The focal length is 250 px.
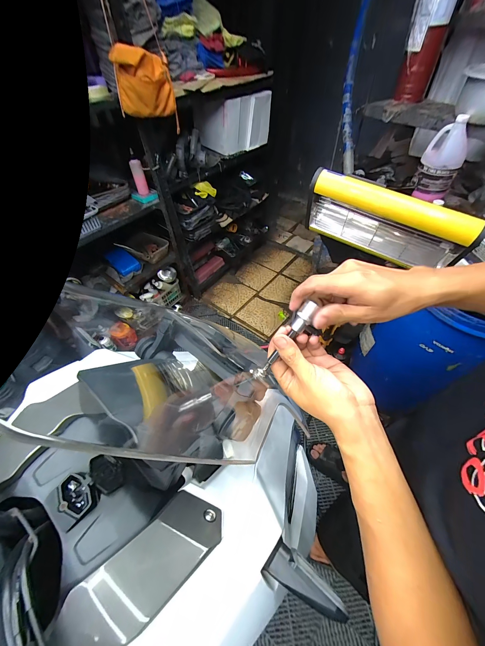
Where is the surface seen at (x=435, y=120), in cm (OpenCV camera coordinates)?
(77.2, -81.0, 100.5)

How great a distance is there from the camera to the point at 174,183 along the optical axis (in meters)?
1.358

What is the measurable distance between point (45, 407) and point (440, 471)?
0.452 metres

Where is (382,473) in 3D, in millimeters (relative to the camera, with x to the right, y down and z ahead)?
(139, 150, 249)

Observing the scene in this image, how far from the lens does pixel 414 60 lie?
1.088 meters

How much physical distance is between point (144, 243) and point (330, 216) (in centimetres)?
112.1

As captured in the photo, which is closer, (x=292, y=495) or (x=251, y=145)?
(x=292, y=495)

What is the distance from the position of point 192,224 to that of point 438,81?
1.331 m

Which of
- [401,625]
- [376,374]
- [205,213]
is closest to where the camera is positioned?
[401,625]

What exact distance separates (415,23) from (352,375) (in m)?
1.597

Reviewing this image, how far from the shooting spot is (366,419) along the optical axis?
264mm

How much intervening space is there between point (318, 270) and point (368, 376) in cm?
57.7

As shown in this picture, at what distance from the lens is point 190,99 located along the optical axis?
1141 mm

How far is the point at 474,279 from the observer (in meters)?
0.269

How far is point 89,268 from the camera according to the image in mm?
1439

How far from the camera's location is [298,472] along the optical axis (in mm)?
444

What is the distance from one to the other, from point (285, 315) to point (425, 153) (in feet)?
3.553

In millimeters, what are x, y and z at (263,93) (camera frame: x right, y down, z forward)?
(114, -1266, 1381)

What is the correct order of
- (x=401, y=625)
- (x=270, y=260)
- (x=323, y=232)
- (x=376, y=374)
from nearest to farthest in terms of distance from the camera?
1. (x=401, y=625)
2. (x=323, y=232)
3. (x=376, y=374)
4. (x=270, y=260)

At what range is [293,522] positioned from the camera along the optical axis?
1.199ft

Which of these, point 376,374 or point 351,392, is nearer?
point 351,392

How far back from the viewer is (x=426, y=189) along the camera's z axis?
1051mm

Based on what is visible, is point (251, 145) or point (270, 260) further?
point (270, 260)
